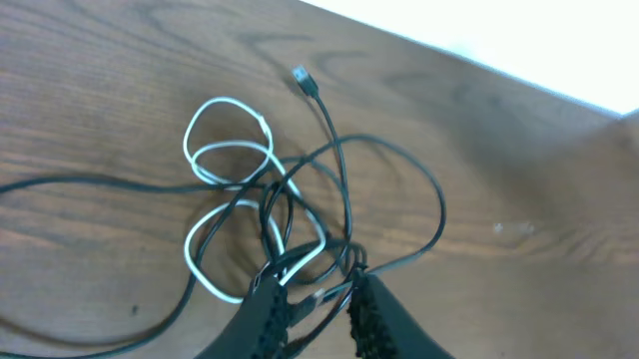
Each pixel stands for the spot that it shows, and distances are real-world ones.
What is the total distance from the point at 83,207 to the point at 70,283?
57mm

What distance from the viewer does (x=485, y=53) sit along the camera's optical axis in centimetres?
55.6

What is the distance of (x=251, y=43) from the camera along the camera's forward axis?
38.1 centimetres

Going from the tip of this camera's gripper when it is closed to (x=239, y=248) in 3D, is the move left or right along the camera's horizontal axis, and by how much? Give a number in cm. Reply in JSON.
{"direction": "left", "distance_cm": 7.4}

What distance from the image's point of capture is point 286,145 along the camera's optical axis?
0.350 meters

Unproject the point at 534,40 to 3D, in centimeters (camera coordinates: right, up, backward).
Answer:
(35.3, 23.3, -53.3)

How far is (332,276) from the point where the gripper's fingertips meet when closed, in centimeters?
23.2

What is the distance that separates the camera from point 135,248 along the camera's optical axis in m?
0.258

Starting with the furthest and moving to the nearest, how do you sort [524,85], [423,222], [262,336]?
[524,85] > [423,222] > [262,336]

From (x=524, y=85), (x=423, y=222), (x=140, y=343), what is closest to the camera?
(x=140, y=343)

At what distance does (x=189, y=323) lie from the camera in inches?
10.03

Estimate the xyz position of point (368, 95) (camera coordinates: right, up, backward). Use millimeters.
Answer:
(62, 113, -431)

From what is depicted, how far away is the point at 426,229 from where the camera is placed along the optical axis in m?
0.390

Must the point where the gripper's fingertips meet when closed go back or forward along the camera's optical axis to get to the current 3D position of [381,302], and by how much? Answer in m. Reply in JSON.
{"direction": "back", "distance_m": 0.020}

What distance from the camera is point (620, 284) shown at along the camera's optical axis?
51.3 cm

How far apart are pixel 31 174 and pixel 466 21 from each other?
563 mm

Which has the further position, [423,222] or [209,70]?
[423,222]

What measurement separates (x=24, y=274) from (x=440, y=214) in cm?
40.2

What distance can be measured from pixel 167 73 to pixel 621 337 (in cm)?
69.2

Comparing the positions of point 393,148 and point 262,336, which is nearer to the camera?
point 262,336

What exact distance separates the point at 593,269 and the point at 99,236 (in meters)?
0.652

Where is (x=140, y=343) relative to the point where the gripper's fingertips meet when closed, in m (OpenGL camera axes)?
(-0.133, -0.087, -0.141)

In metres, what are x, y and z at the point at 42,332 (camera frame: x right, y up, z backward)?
(-0.190, -0.103, -0.218)

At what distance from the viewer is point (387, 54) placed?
479 mm

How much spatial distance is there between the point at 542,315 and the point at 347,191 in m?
0.311

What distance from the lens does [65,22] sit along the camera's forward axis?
0.299 meters

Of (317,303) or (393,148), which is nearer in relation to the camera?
(317,303)
